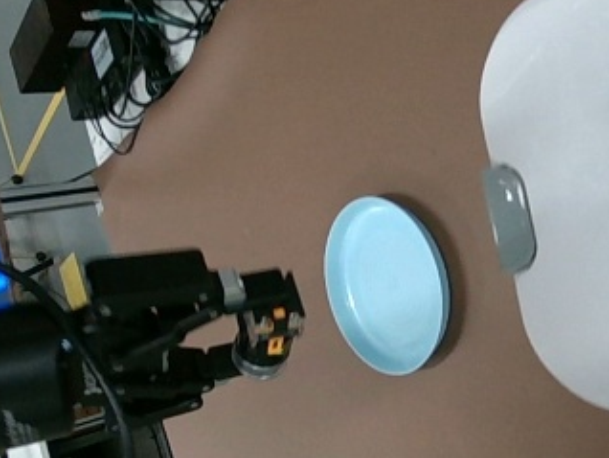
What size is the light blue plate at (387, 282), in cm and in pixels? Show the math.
Actual span: about 18.3 cm
Opposite edges: (387, 200), (387, 372)
Span in the image = 372 - 200 = 172 px
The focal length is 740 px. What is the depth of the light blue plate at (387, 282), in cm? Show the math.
Depth = focal length * actual span / span in the image = 740 * 18.3 / 172 = 78.7 cm
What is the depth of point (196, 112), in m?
1.035
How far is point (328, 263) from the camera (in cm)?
82.4
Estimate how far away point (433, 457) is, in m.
0.776
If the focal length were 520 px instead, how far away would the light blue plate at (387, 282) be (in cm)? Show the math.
Depth = focal length * actual span / span in the image = 520 * 18.3 / 172 = 55.3 cm
